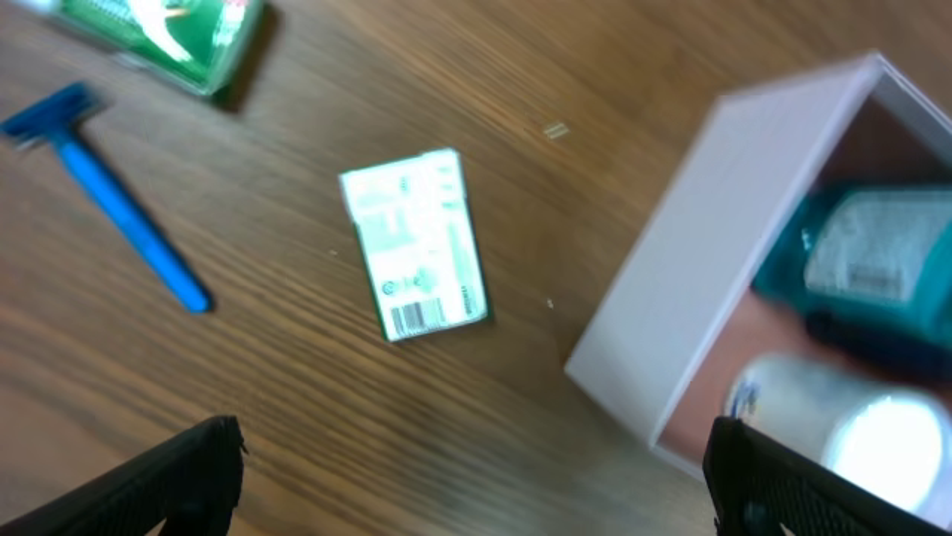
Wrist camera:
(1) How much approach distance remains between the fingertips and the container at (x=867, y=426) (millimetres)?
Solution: 113 mm
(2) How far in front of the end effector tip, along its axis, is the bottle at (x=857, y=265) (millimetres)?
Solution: 148 mm
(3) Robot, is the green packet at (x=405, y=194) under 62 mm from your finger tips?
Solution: No
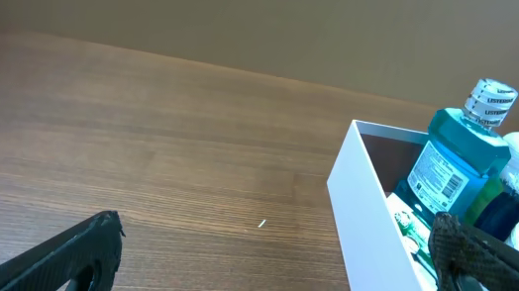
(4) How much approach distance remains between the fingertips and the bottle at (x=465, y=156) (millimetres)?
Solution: 172 mm
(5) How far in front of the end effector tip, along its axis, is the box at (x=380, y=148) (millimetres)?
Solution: 236 mm
